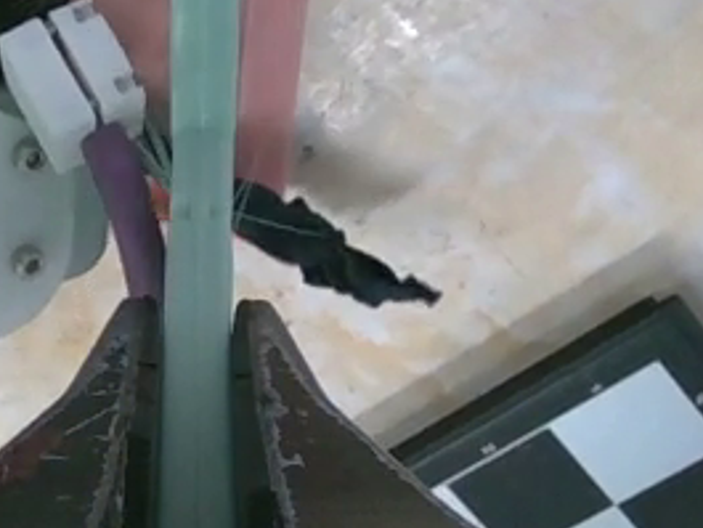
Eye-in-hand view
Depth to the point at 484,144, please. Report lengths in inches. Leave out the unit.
12.5
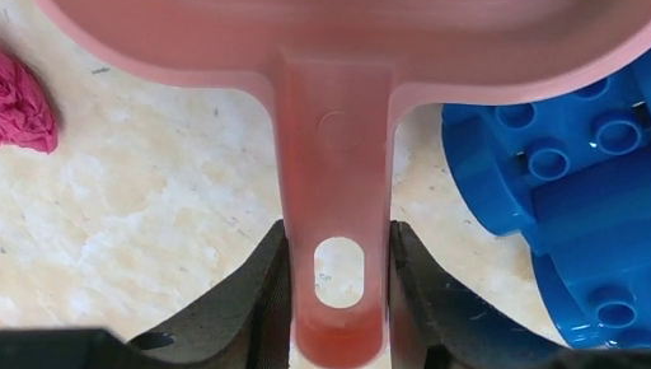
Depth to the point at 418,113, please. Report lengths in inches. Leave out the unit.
6.0
